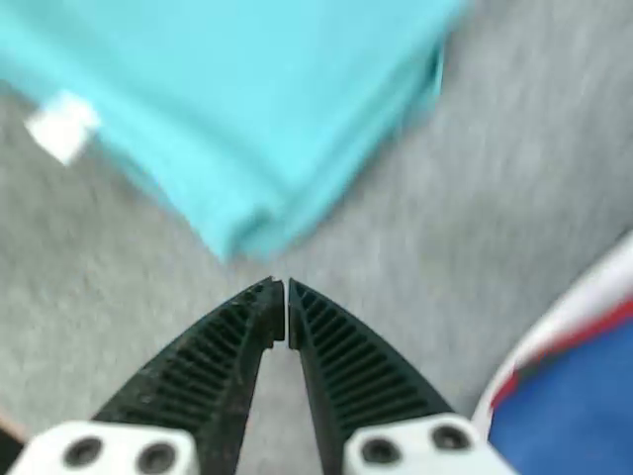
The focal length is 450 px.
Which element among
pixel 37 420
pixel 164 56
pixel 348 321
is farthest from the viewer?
pixel 37 420

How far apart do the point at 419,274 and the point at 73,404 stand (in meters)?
0.199

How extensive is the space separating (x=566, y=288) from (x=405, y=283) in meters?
0.077

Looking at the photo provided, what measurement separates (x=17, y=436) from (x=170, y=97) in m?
0.213

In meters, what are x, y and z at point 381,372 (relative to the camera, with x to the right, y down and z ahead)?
(0.015, 0.029, 0.094)

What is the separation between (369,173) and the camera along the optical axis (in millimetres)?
195

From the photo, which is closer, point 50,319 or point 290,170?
point 290,170

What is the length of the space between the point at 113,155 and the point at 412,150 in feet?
0.422

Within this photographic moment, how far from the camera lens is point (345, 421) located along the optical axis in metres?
0.082

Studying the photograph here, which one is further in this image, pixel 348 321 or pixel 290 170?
pixel 290 170

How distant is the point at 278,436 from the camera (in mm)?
255

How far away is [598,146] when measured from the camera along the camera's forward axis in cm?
19.0

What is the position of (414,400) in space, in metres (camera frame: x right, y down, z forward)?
(0.020, 0.032, 0.086)

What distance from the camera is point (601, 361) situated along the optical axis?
167 millimetres

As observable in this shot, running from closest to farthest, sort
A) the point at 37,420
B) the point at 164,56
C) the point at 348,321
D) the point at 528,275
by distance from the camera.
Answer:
the point at 348,321, the point at 164,56, the point at 528,275, the point at 37,420

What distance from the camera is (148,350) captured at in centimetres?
23.3

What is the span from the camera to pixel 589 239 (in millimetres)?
206

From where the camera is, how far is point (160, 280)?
217 mm

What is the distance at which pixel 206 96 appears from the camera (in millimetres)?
184

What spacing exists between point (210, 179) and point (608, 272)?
0.604 feet

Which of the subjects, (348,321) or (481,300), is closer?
(348,321)

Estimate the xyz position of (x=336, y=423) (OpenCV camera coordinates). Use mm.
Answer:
(5, 35, 83)

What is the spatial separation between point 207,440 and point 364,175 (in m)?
0.139
